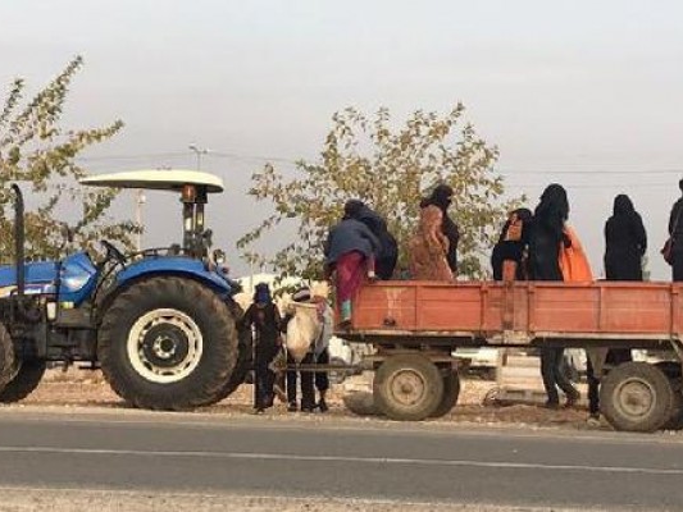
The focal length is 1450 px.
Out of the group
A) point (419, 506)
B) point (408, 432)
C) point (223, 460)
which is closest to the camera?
point (419, 506)

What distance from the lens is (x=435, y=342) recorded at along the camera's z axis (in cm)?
1438

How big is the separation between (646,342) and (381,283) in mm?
2644

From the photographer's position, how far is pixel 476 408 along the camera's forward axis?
58.3 ft

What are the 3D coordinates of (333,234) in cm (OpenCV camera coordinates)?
(-8, -21, 1461)

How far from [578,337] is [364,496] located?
515cm

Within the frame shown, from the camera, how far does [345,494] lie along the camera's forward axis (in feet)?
30.1

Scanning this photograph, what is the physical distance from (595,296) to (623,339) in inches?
19.3

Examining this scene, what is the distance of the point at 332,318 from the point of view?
15002 millimetres

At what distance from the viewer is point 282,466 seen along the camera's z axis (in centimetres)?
1039

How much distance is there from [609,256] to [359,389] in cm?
438

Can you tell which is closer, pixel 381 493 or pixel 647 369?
pixel 381 493

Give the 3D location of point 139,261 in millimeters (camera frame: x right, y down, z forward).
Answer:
(-2109, 60, 15183)

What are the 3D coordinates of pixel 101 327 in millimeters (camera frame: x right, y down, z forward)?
(-2453, 728, 14928)

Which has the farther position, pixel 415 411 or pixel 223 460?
pixel 415 411

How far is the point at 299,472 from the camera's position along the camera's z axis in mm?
10100

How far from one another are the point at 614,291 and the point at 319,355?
3690mm

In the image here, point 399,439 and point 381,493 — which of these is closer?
point 381,493

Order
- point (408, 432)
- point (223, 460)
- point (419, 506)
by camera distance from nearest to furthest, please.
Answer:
point (419, 506)
point (223, 460)
point (408, 432)

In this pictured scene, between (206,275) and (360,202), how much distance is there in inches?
68.7

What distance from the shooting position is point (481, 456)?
36.6 ft

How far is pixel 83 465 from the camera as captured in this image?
10.3m

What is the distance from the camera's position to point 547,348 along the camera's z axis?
14435 mm
